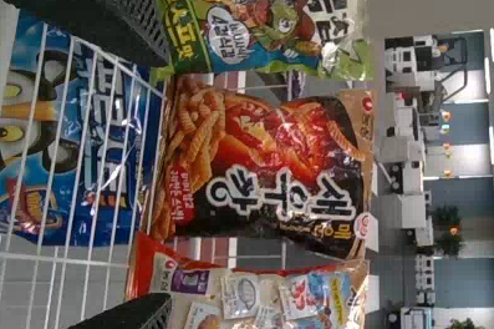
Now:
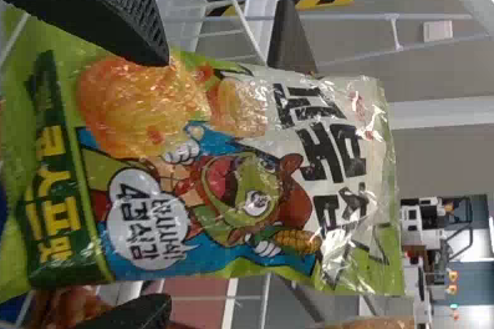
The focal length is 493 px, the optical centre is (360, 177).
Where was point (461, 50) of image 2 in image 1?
out of view
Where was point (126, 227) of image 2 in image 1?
[218, 39]
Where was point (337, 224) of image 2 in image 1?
[330, 39]
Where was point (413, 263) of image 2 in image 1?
[408, 104]
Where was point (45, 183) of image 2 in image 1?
[175, 16]
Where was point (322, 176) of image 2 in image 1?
[320, 9]
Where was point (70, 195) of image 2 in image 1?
[188, 22]
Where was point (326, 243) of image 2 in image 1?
[324, 50]
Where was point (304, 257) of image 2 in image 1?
[312, 58]
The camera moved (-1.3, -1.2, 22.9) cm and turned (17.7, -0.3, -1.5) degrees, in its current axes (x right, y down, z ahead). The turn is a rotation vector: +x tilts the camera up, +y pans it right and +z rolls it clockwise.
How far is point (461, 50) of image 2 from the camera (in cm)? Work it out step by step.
Same point in image 1: out of view, so can't triangulate
Depth by eye ≈ 185.8 cm
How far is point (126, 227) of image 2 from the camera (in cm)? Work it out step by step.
Same point in image 1: (218, 39)
Lens distortion: small
Without the rotation = (218, 39) rotated by (-17.7, 0.3, 1.5) degrees = (228, 191)
Shift in x = 228 - 126 = 102 px
Pixels from centre = 228 - 360 = -132 px
Depth = (focal length × move right - pixels from centre × move ahead) / shift = (493 × (-1.3) - (-132) × 22.9) / 102 = (-640.9 - (-3022.8)) / 102 = 2381.9 / 102 = 23.4 cm
